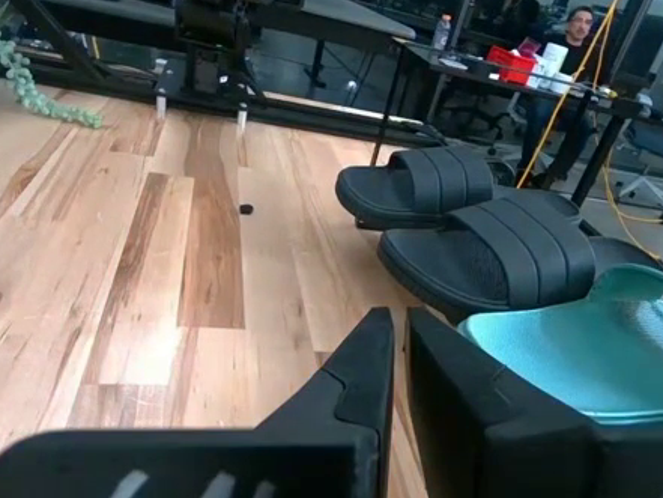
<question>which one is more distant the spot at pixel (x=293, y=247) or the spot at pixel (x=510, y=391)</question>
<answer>The spot at pixel (x=293, y=247).</answer>
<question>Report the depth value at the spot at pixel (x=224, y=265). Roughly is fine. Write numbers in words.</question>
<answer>Three hundred eighty-nine millimetres.</answer>
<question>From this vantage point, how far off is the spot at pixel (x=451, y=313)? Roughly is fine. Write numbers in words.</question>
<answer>Three hundred twenty-five millimetres.</answer>
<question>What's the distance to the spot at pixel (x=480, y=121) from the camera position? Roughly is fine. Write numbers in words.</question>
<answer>Three thousand six hundred forty-four millimetres.</answer>
